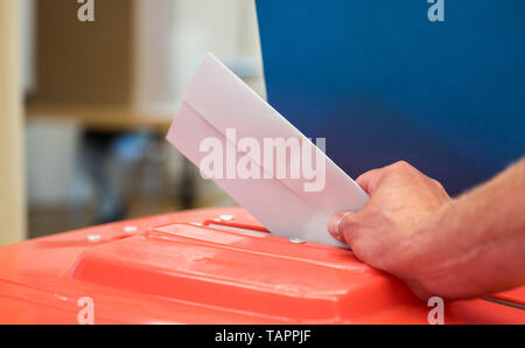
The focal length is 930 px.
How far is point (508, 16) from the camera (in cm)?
77.6
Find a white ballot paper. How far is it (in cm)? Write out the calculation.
Location: (260, 157)
Edges: (186, 89), (342, 245)
Size in pixels = √((342 - 186)² + (245 - 89)²) = 221 px
Actual size ≈ 18.0 cm
Depth = focal length · actual size / size in pixels = 930 · 18.0 / 221 = 75.7 cm
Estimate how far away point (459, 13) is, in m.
0.787
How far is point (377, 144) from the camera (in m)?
0.841
